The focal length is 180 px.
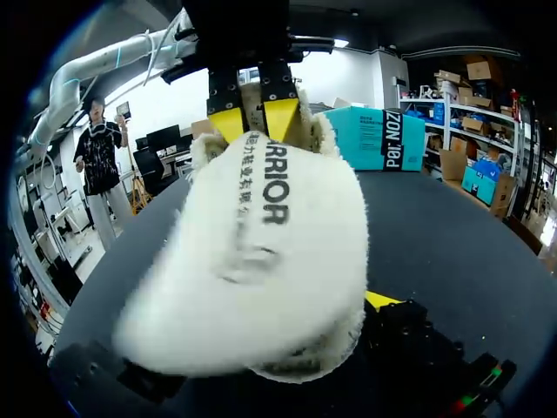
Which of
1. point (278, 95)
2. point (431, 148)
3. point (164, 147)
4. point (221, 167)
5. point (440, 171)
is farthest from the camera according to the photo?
point (164, 147)

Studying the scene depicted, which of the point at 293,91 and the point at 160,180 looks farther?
the point at 160,180

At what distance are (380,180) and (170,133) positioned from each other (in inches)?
121.28

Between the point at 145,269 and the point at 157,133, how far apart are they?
300.4 cm

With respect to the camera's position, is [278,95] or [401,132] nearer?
[278,95]

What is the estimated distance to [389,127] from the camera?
0.323 meters

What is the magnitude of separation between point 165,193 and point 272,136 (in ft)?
1.311

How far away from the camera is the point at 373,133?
1.085 ft

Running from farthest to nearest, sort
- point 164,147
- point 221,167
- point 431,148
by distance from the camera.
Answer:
point 164,147, point 431,148, point 221,167

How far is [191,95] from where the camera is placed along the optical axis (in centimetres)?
210.7

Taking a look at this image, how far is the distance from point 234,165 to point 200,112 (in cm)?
317.0

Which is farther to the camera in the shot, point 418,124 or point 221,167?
point 418,124

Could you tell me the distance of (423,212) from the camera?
8.18 inches

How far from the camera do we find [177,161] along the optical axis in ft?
3.705

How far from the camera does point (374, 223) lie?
0.193m

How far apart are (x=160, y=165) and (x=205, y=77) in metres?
1.665

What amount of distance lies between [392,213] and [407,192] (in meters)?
0.101

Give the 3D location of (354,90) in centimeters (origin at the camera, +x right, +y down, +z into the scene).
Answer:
(114.6, -236.9, 250.1)

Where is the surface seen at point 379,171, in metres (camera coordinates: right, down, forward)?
(0.207, -0.117, 0.377)

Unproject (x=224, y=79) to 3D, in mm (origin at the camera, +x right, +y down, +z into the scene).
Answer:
(-43, -93, 87)

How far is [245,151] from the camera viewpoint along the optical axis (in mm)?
71

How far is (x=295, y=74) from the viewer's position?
2.286 m

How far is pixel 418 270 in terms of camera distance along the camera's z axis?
12.4 cm
